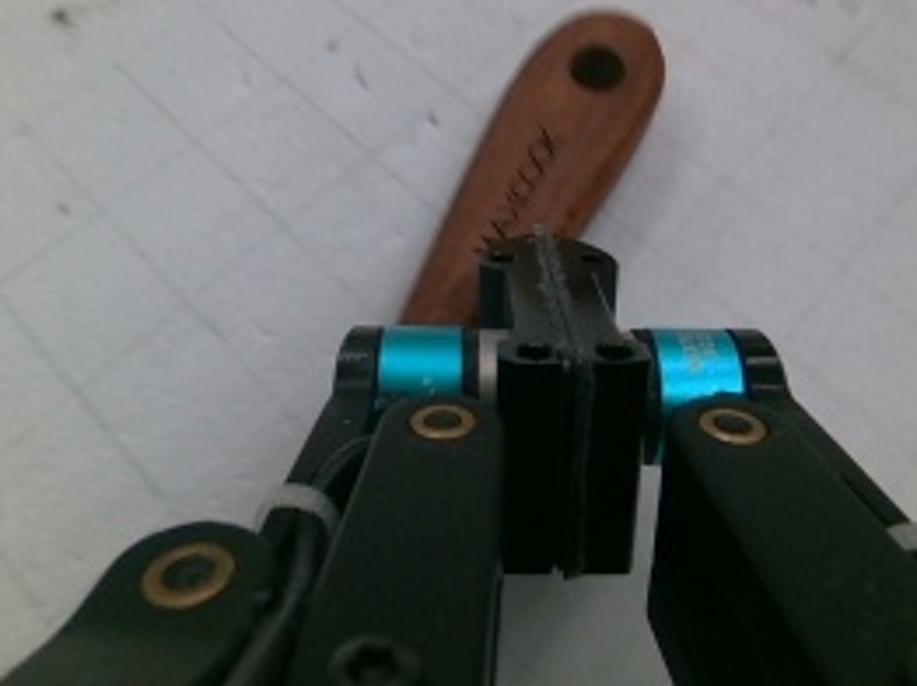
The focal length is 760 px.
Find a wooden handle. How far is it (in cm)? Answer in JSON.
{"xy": [547, 162], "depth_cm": 11.4}
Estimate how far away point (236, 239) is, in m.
0.124
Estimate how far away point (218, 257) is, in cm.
12.3
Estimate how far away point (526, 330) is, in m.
0.076
